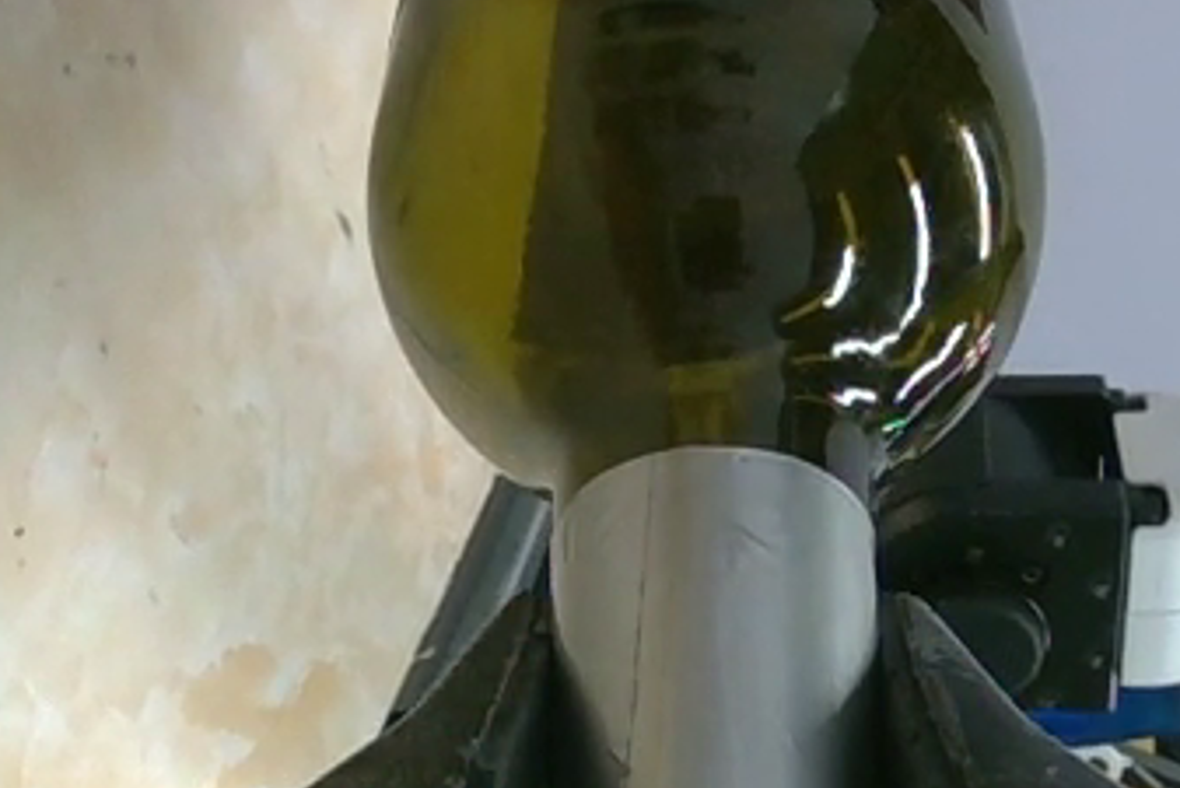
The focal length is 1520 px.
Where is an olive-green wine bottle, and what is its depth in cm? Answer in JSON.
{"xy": [702, 183], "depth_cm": 13.8}
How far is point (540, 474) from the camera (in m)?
0.145
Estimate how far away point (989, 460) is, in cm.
37.4
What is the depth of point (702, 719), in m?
0.113
